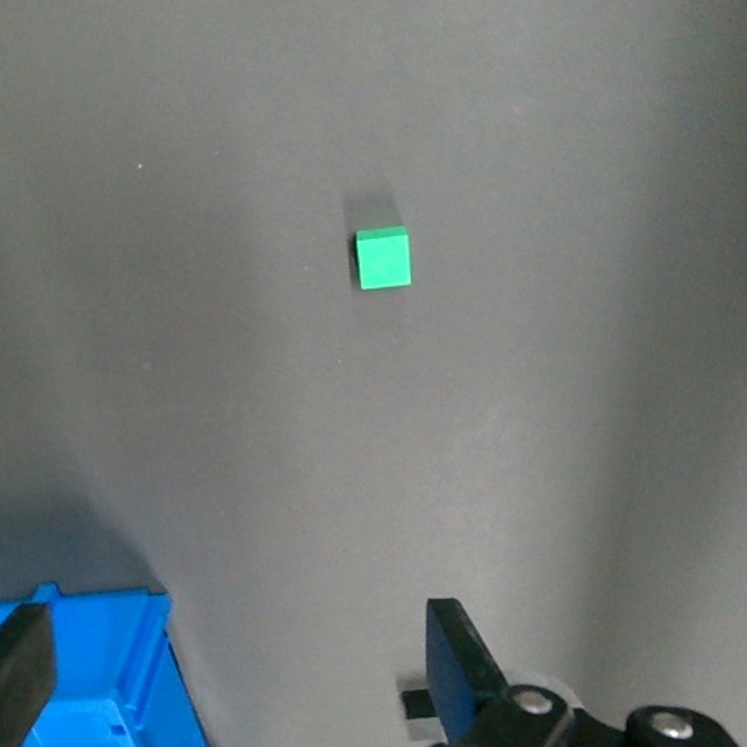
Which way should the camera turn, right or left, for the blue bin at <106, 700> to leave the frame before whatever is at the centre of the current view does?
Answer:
right
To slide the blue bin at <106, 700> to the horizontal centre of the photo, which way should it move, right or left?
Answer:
right
